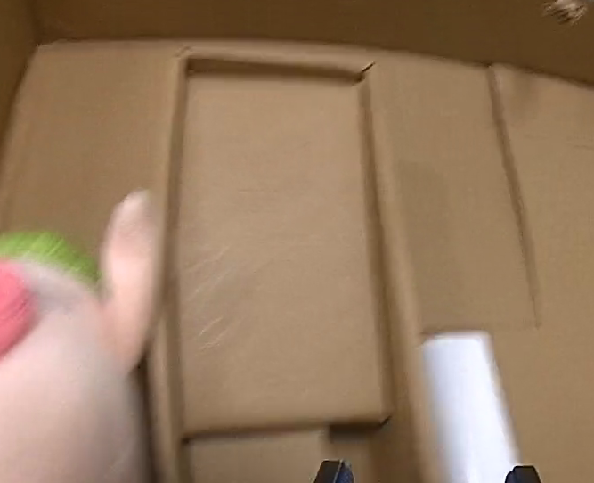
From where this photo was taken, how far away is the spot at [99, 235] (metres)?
0.223 m.
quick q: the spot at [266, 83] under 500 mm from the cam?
Yes.
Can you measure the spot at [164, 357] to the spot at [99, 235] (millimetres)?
90 mm.
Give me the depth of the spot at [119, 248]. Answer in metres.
0.150 m.
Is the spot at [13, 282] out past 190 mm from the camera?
No.
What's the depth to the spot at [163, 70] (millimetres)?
272 mm.
